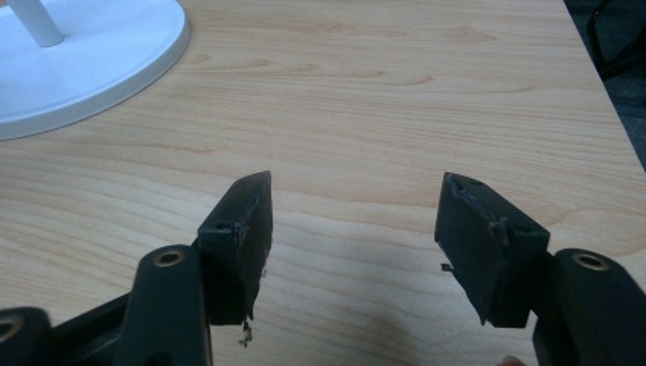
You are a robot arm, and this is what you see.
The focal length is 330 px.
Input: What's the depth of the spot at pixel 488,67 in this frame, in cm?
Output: Somewhere near 22.7 centimetres.
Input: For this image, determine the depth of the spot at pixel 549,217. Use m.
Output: It's roughly 0.151 metres from the lens.
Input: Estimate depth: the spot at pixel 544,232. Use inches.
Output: 2.7 inches from the camera.
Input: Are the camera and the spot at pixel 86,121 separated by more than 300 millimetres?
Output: No
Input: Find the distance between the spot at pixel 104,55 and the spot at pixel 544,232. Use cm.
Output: roughly 29.0 centimetres
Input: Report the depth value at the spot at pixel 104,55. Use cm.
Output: The depth is 24.2 centimetres.
